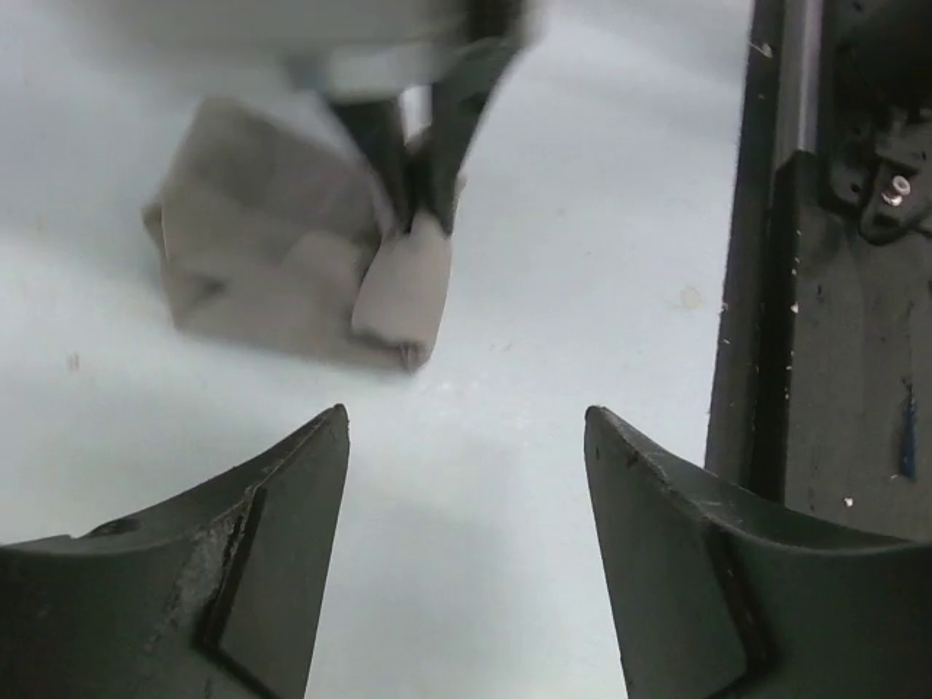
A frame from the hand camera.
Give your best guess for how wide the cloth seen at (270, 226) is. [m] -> The cloth seen at (270, 226) is approximately 0.128 meters in width.
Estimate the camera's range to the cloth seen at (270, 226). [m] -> Seen from the camera, the cloth seen at (270, 226) lies at a depth of 0.239 meters.
